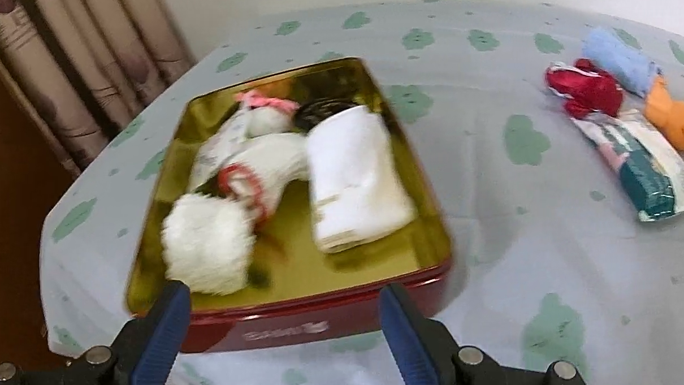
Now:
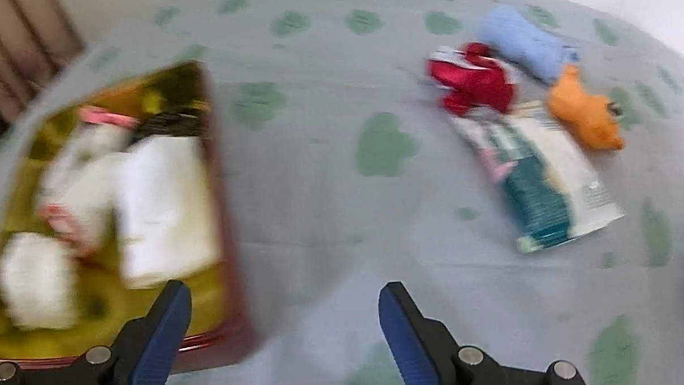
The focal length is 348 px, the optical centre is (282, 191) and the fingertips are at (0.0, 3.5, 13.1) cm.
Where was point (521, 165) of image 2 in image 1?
[633, 156]
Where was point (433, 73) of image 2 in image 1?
[553, 83]
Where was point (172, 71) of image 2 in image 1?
[324, 67]
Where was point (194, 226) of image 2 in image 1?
[387, 191]
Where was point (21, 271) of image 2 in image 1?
[195, 227]
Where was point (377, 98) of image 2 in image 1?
[510, 102]
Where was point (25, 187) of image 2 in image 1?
[176, 162]
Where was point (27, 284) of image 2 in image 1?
[201, 241]
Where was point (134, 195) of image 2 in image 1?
[332, 157]
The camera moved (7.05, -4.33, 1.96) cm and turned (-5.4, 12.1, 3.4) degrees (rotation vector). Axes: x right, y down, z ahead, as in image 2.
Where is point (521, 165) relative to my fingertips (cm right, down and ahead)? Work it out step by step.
In image 1: (633, 156)
Lens distortion: too large to triangulate
Depth ≈ 18.8 cm
Right of the camera ≈ 15.6 cm
Down from the camera ≈ -1.7 cm
From the fingertips = (right, down, depth) - fingertips = (15.6, -1.7, 18.8) - (0.0, 3.5, 13.1) = (15.6, -5.2, 5.7) cm
Between the fingers? no
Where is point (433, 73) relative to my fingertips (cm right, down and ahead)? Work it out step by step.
In image 1: (553, 83)
Lens distortion: too large to triangulate
Depth ≈ 25.5 cm
Right of the camera ≈ 12.4 cm
Down from the camera ≈ -9.7 cm
From the fingertips = (right, down, depth) - fingertips = (12.4, -9.7, 25.5) - (0.0, 3.5, 13.1) = (12.4, -13.2, 12.4) cm
Between the fingers? no
